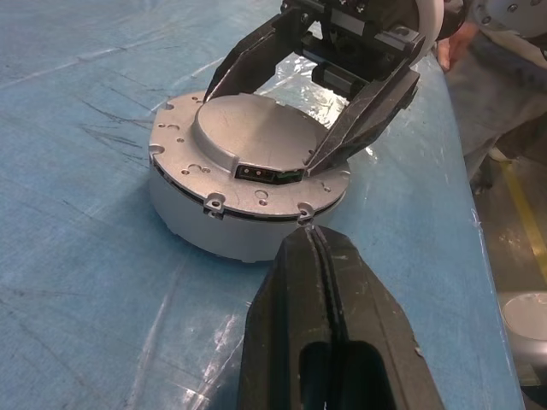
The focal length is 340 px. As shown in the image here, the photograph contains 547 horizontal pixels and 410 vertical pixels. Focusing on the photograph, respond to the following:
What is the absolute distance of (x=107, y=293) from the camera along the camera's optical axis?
126 millimetres

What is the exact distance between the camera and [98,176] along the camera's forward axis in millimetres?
164

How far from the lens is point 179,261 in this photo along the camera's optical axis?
143mm

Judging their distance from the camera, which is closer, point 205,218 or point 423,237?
point 205,218

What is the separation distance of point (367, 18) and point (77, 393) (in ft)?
0.597

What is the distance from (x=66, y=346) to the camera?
0.110 m

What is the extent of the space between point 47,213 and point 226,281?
0.081 m

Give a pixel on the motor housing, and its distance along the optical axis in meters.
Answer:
(214, 235), 0.131 meters

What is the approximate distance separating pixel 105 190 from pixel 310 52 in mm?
128

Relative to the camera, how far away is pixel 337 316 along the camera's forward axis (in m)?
0.063

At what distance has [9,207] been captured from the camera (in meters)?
0.140

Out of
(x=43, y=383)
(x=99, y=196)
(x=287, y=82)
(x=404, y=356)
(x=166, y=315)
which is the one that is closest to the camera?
(x=404, y=356)

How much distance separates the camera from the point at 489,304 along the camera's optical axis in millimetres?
178

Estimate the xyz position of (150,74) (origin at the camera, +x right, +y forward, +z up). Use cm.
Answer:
(-9.0, 24.4, 9.7)

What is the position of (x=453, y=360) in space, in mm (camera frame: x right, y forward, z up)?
(78, 146, -67)

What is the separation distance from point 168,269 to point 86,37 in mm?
219

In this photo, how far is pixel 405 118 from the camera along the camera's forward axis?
32.0 cm

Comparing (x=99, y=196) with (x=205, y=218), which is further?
(x=99, y=196)
